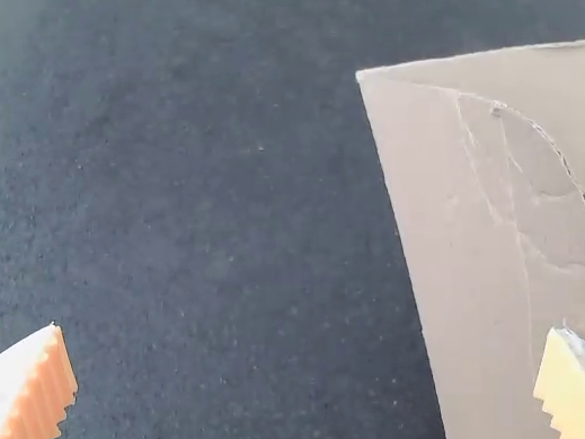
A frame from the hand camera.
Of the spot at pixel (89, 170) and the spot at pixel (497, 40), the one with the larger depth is the spot at pixel (497, 40).
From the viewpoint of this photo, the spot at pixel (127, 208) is 316mm away.
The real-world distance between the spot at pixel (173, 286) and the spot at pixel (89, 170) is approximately 85mm.
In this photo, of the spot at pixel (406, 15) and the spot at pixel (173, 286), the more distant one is the spot at pixel (406, 15).
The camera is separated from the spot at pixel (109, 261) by 302mm.
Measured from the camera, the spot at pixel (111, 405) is 269mm away.
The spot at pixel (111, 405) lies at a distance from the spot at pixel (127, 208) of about 104mm.
